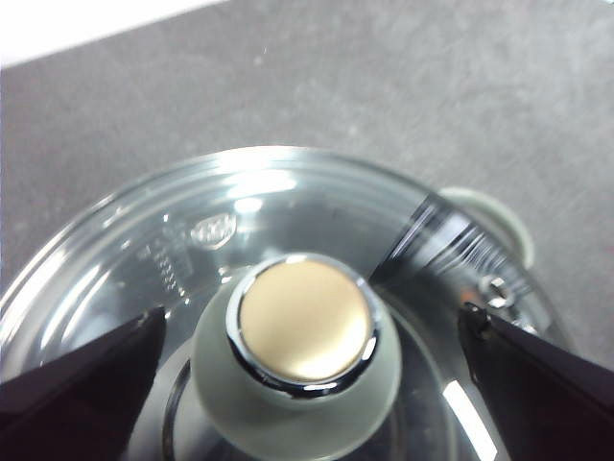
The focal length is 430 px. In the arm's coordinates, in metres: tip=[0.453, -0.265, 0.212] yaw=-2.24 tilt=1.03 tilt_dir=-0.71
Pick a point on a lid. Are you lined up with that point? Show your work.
Lid: at (165, 240)
Going straight down, the gripper lands at: (312, 326)
Error right in the picture ≈ -0.071 m
Error up in the picture ≈ 0.074 m
Picture right, in the arm's axes = (cos(yaw), sin(yaw)) = (cos(-2.24), sin(-2.24)) = (-0.620, -0.784)
Picture up, in the arm's axes = (-sin(yaw), cos(yaw)) = (0.784, -0.620)
Move = error right × picture right + error up × picture up = -0.071 × (-0.620, -0.784) + 0.074 × (0.784, -0.620) = (0.102, 0.010) m
Goal = tip + move = (0.453, -0.265) + (0.102, 0.010) = (0.555, -0.255) m
Distance to move = √(0.102² + 0.010²) = 0.102 m
Lined up (within 0.02 m)? 0.102 ≥ 0.02, so no
